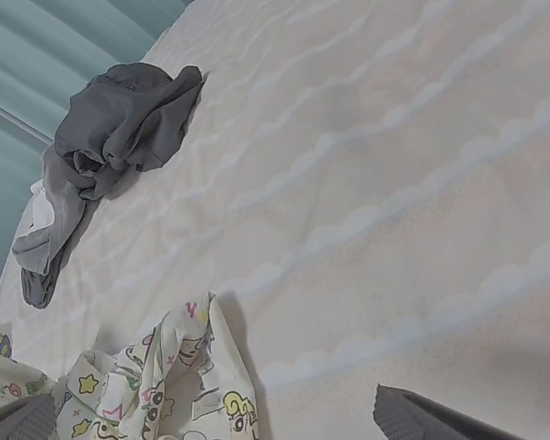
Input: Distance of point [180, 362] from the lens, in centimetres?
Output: 24.1 centimetres
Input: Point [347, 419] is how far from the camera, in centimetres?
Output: 17.1 centimetres
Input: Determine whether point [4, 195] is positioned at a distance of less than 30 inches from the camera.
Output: No
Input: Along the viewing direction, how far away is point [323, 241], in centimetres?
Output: 23.7 centimetres
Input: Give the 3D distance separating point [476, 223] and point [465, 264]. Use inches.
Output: 0.9 inches
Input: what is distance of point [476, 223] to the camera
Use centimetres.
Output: 18.2 centimetres
